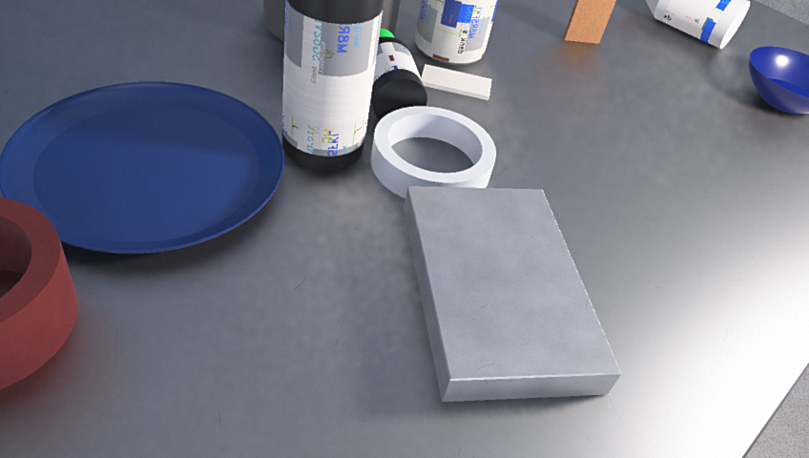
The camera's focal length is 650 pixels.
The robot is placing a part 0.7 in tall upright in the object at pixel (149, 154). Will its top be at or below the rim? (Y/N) N.
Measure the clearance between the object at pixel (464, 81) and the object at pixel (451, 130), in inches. ~2.7 in.
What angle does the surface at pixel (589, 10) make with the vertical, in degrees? ~0°.
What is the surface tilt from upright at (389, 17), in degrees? ~2°.
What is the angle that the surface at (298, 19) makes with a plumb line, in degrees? ~0°.
